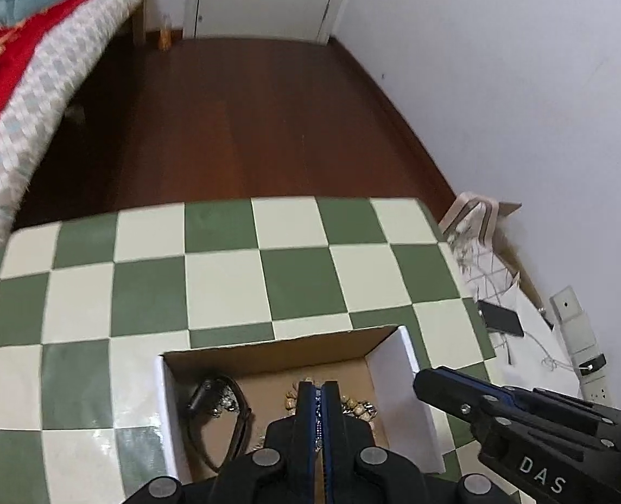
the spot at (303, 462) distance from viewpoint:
7.1 centimeters
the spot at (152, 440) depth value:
20.4 centimeters
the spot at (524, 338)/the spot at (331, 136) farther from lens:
the spot at (331, 136)
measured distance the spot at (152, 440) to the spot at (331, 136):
120.4 centimeters
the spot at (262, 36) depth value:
176.3 centimeters
